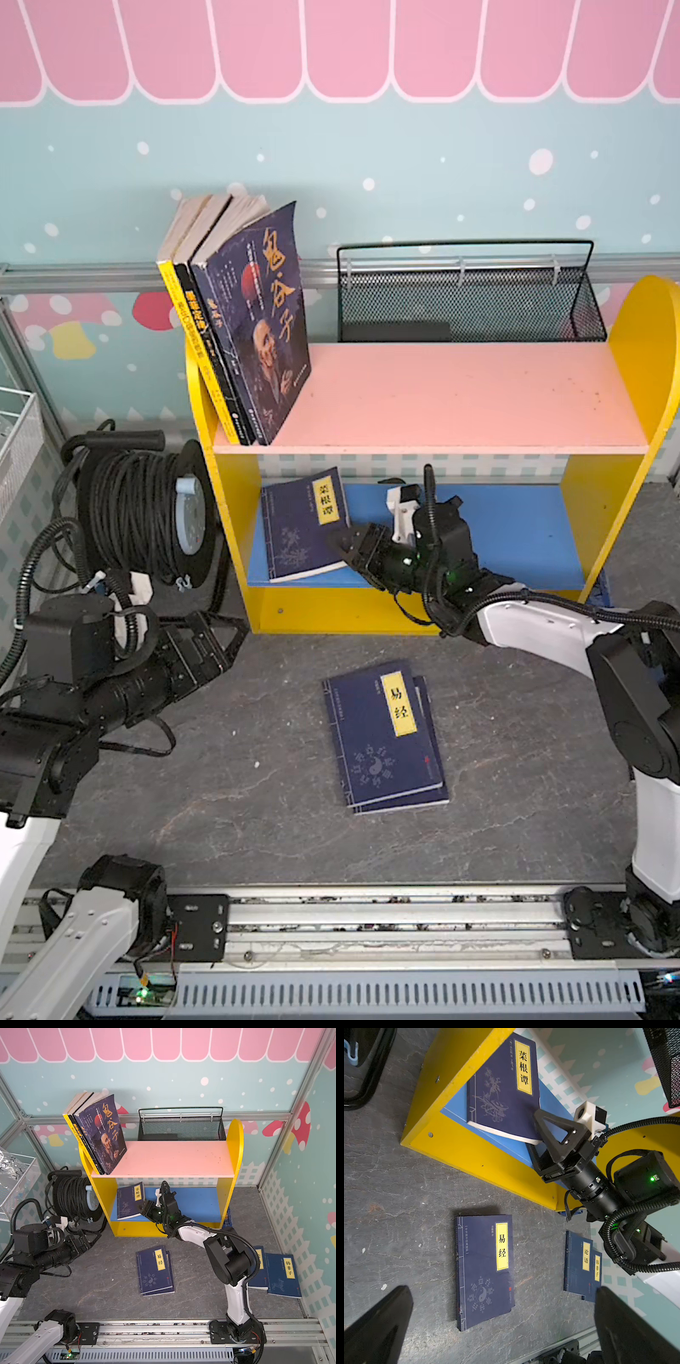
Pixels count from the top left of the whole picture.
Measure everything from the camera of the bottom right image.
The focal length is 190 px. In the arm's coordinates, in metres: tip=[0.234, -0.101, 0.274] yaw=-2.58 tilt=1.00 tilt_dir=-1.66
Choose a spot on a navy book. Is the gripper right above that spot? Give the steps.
Navy book: at (502, 1086)
Going straight down, the gripper lands at: (378, 1263)
Gap right in the image ≈ 0.087 m
Gap up in the image ≈ 0.234 m
Image right, in the arm's axes = (cos(yaw), sin(yaw)) = (cos(-2.58), sin(-2.58)) = (-0.846, -0.533)
Image up, in the arm's axes = (-sin(yaw), cos(yaw)) = (0.533, -0.846)
Move = gap right × image right + gap up × image up = 0.087 × (-0.846, -0.533) + 0.234 × (0.533, -0.846) = (0.051, -0.244) m
New position = tip + move = (0.234, -0.101) + (0.051, -0.244) = (0.285, -0.345) m
Distance to move = √(0.051² + (-0.244)²) = 0.249 m
Lined up (within 0.02 m)? 0.249 ≥ 0.02, so no
